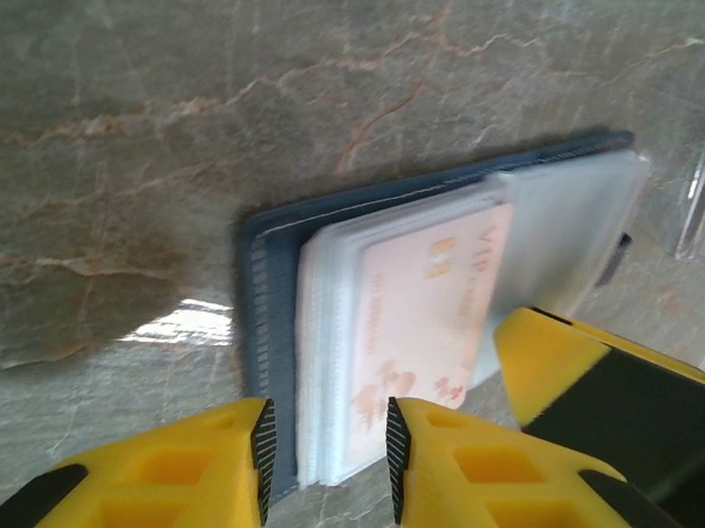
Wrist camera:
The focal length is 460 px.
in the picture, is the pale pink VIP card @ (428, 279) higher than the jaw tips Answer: yes
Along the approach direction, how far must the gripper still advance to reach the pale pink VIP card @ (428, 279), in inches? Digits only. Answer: 1.7
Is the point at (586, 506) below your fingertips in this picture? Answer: yes
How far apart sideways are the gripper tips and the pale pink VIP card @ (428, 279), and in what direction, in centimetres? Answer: right by 2.7
